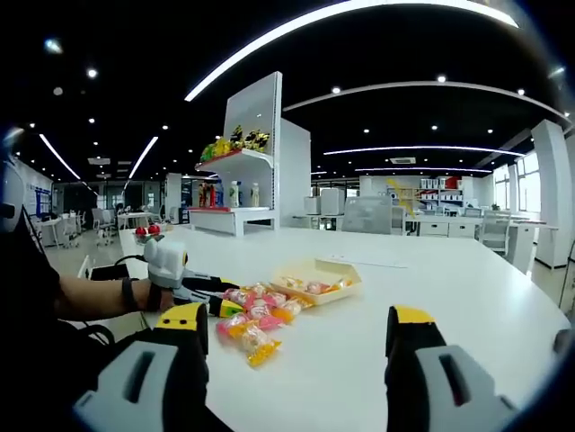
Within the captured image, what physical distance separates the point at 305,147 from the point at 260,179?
2703 mm

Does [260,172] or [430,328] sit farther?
[260,172]

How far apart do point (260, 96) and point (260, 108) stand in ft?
0.423

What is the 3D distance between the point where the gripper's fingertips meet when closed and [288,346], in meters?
0.156

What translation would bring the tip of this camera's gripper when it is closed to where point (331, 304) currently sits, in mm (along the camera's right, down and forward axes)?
(58, 115, 213)

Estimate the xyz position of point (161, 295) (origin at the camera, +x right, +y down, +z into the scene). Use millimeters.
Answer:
(-230, 134, 245)

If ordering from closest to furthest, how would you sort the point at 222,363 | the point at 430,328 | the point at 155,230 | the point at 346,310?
1. the point at 430,328
2. the point at 222,363
3. the point at 346,310
4. the point at 155,230

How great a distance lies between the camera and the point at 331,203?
9.000 feet

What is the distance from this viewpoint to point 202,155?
141.7 centimetres

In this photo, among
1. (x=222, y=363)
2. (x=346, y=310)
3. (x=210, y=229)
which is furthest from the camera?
(x=210, y=229)

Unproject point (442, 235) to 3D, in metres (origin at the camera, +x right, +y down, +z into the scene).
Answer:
(1.787, 0.218, 1.801)

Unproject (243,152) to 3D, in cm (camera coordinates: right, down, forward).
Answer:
(-32.7, -40.2, 110.1)

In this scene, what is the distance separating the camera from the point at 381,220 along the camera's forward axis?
1.507 metres

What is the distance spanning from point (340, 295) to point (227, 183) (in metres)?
1.189

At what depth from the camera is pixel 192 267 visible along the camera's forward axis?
20.32 inches

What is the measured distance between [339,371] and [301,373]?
0.045m

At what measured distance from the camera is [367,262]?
0.589m

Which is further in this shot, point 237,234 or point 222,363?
point 237,234

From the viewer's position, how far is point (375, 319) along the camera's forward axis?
0.886 feet

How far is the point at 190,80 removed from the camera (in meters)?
1.932

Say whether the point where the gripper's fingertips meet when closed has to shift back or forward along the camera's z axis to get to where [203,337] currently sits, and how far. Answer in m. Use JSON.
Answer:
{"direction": "back", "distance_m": 0.050}

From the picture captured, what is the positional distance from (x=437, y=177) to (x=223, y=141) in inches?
248.80

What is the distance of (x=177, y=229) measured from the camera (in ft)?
4.186

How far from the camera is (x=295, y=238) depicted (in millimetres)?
1062

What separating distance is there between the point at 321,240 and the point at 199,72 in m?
2.723

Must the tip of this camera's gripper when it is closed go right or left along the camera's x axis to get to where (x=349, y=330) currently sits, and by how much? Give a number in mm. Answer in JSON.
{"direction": "right", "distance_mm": 72}
